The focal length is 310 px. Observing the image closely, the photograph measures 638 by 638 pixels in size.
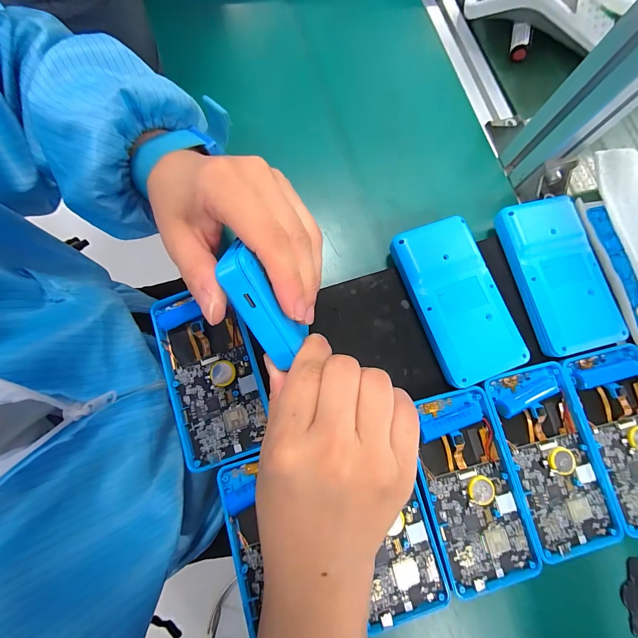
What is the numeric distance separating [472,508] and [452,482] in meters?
0.023

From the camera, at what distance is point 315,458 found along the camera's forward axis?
0.416ft

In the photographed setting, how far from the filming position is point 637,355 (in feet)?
0.867

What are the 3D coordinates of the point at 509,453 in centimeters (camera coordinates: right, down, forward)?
(15.0, 10.6, 24.7)

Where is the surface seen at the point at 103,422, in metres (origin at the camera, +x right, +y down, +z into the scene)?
(-0.147, 0.071, 0.214)

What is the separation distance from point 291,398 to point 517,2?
0.473 metres

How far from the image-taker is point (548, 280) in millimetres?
271

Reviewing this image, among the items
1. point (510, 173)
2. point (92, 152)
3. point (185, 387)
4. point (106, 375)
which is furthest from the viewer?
point (510, 173)

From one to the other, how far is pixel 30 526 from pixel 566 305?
389 mm

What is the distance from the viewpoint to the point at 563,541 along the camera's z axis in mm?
237

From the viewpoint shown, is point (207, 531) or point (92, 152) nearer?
point (92, 152)

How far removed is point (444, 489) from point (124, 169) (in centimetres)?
30.9

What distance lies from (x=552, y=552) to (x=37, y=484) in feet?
1.126

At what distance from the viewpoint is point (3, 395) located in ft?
0.460

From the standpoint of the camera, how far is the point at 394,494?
0.136m

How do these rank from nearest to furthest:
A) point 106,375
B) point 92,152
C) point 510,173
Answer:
point 92,152 < point 106,375 < point 510,173

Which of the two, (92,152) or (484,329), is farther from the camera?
(484,329)

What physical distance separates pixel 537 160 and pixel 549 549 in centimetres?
32.2

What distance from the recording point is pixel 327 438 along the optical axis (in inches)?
5.15

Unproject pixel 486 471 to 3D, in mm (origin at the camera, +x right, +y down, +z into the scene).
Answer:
(131, 119, 245)

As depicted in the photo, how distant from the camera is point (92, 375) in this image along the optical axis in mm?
212

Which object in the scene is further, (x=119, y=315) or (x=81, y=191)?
(x=119, y=315)

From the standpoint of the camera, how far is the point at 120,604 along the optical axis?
6.45 inches
